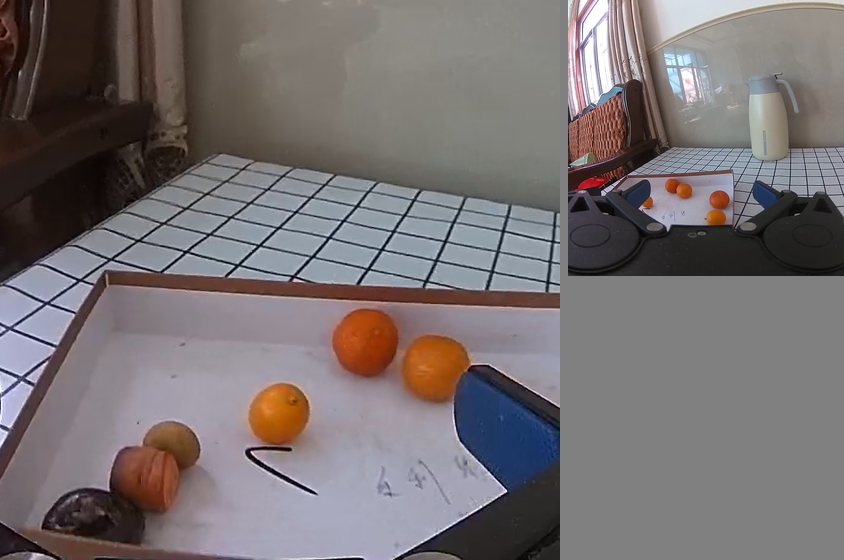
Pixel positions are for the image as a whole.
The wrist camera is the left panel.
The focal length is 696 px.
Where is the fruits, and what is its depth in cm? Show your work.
Position in the image: (279, 414)
Edges: (247, 414), (309, 414)
Apparent size = 309 − 247 = 62 px
Actual size ≈ 3.2 cm
Distance = focal length × actual size ÷ apparent size = 696 × 3.2 ÷ 62 = 35.9 cm
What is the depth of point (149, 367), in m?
0.41
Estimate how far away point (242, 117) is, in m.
0.81
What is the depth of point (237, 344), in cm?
43.2
